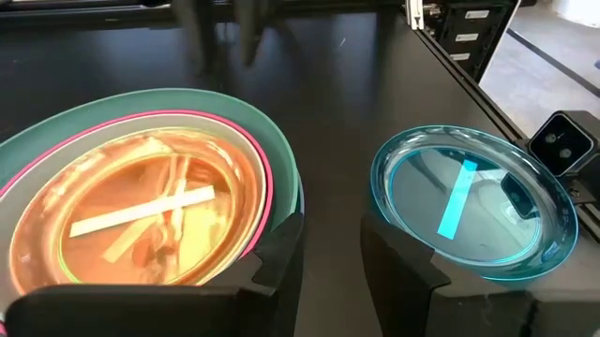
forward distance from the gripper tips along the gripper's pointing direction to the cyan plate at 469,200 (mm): 141
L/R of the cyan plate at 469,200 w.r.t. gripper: right
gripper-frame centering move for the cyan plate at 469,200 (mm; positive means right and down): [133, 57]
